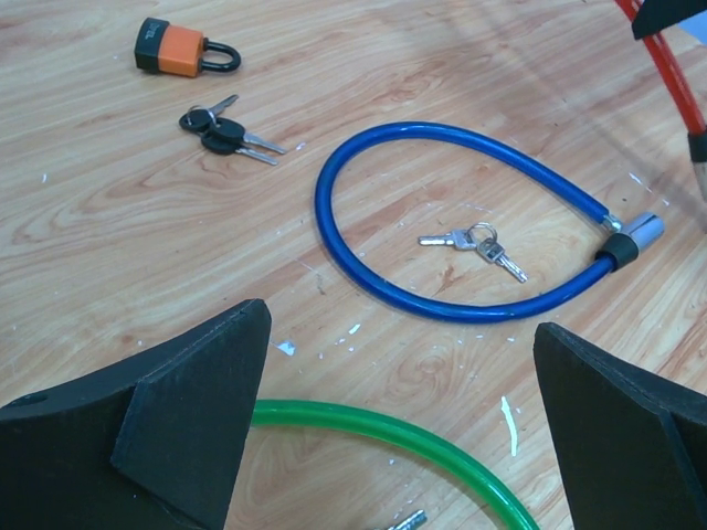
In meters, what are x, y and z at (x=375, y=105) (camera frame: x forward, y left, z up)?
(0.399, -0.019, 0.133)

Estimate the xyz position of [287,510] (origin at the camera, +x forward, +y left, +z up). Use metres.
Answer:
(0.234, 0.032, -0.120)

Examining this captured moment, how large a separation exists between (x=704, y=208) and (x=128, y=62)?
1.611 ft

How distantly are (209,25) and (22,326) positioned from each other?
0.954 feet

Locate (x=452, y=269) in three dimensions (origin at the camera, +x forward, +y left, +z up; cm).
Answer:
(32.0, -6.8, -0.3)

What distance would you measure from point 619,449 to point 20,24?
0.49 meters

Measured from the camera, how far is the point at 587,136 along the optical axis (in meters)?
0.42

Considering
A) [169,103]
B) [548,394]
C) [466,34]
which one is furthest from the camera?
[466,34]

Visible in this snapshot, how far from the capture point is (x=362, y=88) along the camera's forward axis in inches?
16.05

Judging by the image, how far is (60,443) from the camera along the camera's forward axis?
65 mm

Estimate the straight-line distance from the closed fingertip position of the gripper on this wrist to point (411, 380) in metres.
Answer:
0.14

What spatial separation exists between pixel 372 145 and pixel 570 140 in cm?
18.4

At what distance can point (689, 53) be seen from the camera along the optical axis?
1.721 feet

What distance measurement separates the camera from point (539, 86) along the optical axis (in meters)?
0.45

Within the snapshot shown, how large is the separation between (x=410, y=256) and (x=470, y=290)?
0.151ft

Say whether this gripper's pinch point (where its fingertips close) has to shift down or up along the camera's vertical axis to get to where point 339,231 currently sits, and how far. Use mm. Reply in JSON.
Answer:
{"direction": "up", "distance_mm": 43}

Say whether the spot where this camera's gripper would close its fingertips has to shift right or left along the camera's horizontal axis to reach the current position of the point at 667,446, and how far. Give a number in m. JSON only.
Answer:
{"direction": "right", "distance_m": 0.035}

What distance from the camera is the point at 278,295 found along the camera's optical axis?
0.970 ft

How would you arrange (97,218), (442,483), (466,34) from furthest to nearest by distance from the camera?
1. (466,34)
2. (97,218)
3. (442,483)

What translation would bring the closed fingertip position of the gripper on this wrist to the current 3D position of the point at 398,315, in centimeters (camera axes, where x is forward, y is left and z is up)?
(14.9, -1.5, -1.1)

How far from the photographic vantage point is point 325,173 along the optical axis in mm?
339

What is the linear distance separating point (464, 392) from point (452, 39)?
357 mm

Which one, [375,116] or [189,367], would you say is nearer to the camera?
[189,367]

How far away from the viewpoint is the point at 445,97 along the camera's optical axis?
1.370ft

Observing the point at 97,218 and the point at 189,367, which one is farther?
the point at 97,218

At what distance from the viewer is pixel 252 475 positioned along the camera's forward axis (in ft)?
0.79

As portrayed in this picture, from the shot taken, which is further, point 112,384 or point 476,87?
point 476,87
